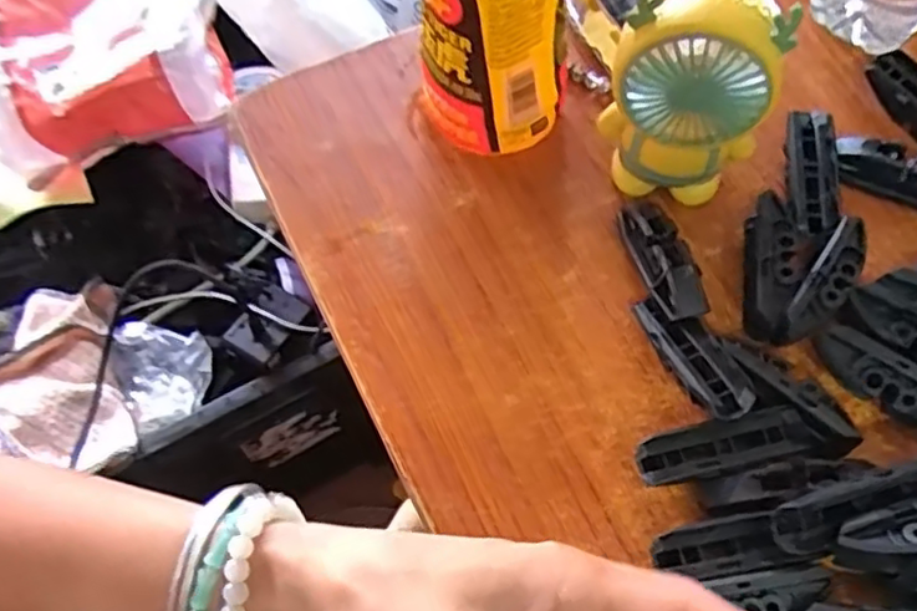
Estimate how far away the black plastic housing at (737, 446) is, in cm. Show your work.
Edges: (636, 467), (809, 429)
Physical span ≈ 7.5 cm
Apparent span = √((809 - 636)² + (467 - 429)²) = 177 px
Focal length ≈ 770 px
Depth = focal length · physical span / apparent span = 770 · 7.5 / 177 = 32.6 cm
